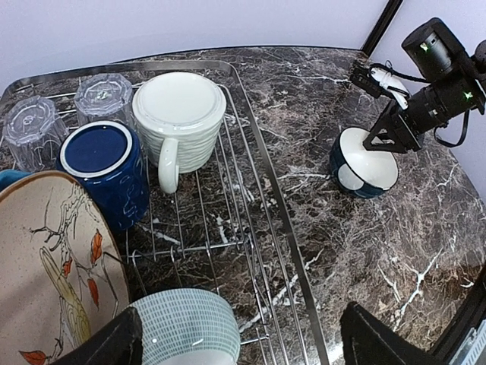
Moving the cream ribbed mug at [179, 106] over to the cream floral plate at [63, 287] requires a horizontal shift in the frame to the left.
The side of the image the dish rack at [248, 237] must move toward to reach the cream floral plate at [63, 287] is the left.
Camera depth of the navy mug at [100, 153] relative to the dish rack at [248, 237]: closer.
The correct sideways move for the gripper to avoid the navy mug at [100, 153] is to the right.
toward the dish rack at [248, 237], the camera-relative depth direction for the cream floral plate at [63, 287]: farther
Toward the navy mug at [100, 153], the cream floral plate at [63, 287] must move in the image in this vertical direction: up.
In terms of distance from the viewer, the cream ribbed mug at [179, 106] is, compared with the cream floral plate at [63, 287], farther.
